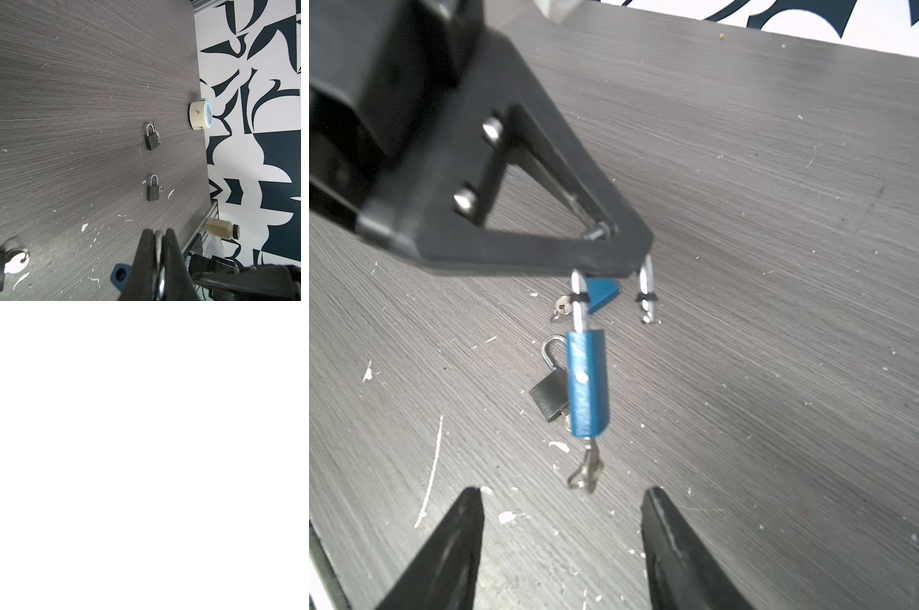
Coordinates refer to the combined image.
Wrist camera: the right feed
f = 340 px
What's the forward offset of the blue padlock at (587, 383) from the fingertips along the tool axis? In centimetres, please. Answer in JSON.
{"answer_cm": 3.2}
